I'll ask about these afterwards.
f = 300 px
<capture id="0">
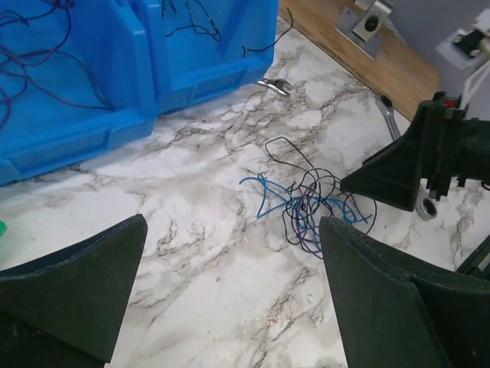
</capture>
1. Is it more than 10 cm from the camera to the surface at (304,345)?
yes
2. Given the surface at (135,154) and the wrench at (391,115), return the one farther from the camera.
wrench at (391,115)
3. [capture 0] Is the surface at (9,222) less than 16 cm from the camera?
no
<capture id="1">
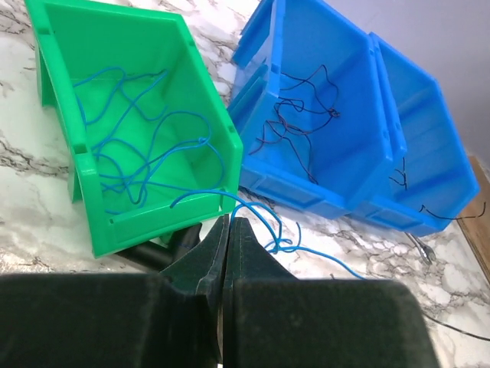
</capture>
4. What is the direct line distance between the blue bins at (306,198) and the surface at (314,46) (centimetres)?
22.1
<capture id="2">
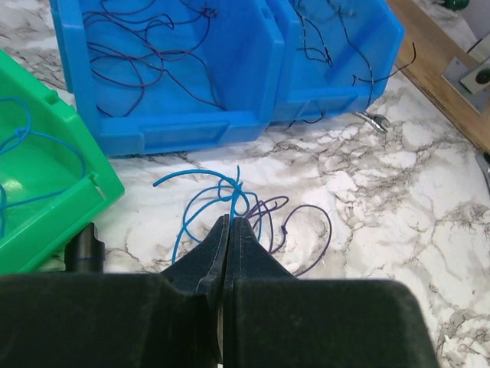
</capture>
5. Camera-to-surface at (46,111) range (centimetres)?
17.6
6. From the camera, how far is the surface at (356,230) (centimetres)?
33.2
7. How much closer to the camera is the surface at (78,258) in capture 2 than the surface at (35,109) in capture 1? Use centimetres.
4.9
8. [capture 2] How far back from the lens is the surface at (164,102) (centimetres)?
29.8
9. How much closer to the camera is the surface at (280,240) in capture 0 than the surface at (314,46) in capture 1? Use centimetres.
7.4
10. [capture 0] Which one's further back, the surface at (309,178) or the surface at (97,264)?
surface at (309,178)
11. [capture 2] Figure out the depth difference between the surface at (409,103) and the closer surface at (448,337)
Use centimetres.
15.9
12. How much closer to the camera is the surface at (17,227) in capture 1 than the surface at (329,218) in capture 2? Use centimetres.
11.2
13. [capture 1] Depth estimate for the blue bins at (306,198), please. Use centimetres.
31.4
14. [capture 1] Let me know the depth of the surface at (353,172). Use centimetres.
32.4
